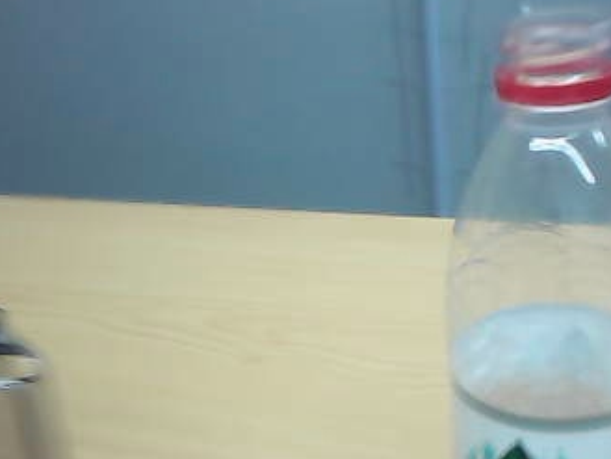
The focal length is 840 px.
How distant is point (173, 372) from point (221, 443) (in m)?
0.089

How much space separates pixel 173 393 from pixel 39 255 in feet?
0.966

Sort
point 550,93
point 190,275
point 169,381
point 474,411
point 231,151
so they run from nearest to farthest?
point 550,93 < point 474,411 < point 169,381 < point 190,275 < point 231,151

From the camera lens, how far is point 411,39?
6.084 ft

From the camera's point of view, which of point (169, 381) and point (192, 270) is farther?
point (192, 270)

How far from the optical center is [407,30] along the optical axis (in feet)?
6.082

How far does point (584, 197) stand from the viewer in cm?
21.0

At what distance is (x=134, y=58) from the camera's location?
210.6cm

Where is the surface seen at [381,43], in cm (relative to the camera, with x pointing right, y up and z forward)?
(16.8, 40.3, 188.3)

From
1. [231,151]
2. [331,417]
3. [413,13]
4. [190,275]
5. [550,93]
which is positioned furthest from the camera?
[231,151]

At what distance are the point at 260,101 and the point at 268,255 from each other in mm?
1398

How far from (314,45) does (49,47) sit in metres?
0.689

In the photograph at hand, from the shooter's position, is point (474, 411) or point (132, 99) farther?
point (132, 99)

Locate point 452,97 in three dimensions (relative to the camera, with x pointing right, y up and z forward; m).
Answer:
(0.320, 0.286, 1.857)

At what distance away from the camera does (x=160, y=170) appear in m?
2.210

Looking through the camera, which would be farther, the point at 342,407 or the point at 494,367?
the point at 342,407

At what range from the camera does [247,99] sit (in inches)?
80.49

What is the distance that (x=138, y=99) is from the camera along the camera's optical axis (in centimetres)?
214.5

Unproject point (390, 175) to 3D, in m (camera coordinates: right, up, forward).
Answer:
(0.200, 0.126, 1.982)

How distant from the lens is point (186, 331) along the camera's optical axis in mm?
572

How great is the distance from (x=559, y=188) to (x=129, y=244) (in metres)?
0.572

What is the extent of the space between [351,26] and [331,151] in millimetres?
287

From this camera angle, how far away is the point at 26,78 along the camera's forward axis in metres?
2.239
